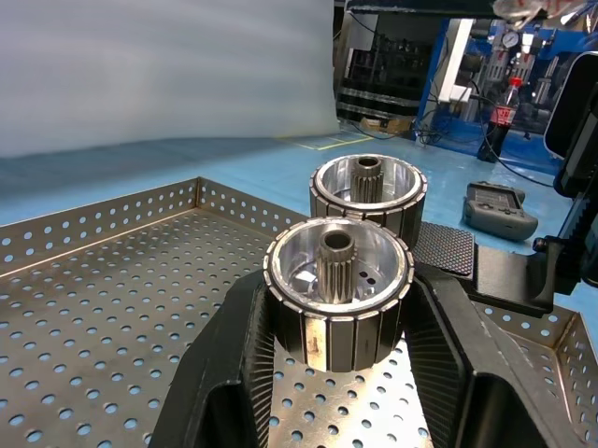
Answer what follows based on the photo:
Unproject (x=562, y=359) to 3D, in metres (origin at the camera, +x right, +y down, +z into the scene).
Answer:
(0.207, 0.105, 0.282)

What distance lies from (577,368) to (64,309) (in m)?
0.376

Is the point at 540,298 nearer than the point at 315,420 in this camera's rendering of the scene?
Yes

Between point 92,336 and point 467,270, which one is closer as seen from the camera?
point 467,270

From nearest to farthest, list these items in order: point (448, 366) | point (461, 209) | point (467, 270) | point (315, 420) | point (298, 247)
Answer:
point (448, 366) < point (298, 247) < point (467, 270) < point (315, 420) < point (461, 209)

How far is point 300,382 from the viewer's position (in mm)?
236

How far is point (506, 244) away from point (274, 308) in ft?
1.835

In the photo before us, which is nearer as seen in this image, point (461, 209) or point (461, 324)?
point (461, 324)

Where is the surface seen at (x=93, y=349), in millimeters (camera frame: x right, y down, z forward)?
(-134, 81, 237)

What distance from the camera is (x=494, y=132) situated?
1.100 m

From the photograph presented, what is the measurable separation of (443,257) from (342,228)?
52 mm

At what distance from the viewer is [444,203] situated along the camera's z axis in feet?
2.238

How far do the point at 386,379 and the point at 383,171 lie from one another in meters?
0.185

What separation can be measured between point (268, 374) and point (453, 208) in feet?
2.170

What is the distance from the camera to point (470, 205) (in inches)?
22.77

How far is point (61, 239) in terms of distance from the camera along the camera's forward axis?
33.0 cm

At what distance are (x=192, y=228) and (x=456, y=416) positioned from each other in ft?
1.282

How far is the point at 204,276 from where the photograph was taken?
0.334 metres

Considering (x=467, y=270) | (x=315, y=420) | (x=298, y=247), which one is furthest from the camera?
(x=315, y=420)

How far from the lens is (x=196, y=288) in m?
0.314

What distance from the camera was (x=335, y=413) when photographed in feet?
0.715

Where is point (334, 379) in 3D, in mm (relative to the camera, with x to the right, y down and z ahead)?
(24, 102, 242)

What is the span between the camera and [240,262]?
36.8 cm
